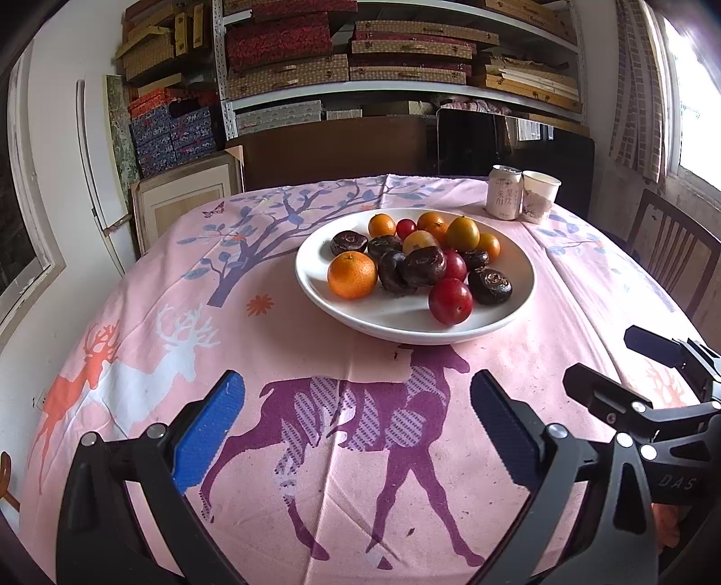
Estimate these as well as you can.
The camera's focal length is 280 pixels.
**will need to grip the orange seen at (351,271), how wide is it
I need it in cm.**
4.5 centimeters

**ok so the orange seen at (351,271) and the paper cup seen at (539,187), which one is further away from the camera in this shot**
the paper cup

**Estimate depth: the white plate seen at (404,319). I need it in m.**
0.242 meters

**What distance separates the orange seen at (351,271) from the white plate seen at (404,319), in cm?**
6.3 centimeters

